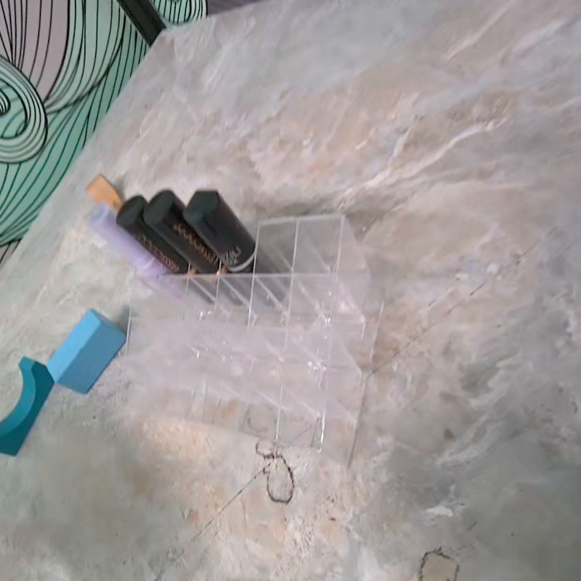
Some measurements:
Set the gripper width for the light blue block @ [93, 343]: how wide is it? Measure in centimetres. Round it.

Approx. 3 cm

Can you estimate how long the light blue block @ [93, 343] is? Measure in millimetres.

Approx. 58 mm

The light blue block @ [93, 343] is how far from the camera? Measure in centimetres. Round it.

Approx. 31 cm

